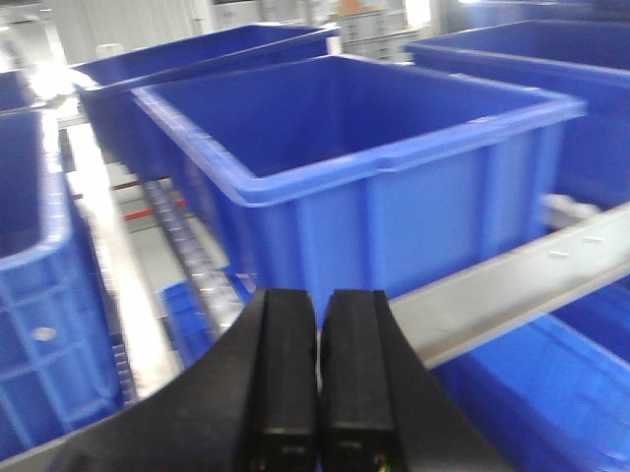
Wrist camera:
**Question:** What's the depth to the surface at (254, 338)?
**Answer:** Roughly 9.5 cm.

**Question:** Camera-to-surface at (15, 157) range?
**Answer:** 63.3 cm or so.

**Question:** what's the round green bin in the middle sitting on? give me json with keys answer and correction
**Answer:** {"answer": "a light grey beam or shelf edge runs along its base", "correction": "the bin in the middle is blue and boxy, not round and green"}

**Question:** Range to the surface at (468, 371)?
**Answer:** It's roughly 95.4 cm from the lens.

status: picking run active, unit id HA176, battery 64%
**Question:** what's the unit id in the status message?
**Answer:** it's HA176

**Question:** ok so the open tub at (395, 196) and the grey shelf beam at (512, 285), which one is further away from the camera in this shot
**Answer:** My answer is the grey shelf beam.

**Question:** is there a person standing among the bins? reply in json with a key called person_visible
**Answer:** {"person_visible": false}

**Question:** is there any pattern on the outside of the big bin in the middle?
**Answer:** no bold pattern, it's plain blue with just some lighter glare along the edges.

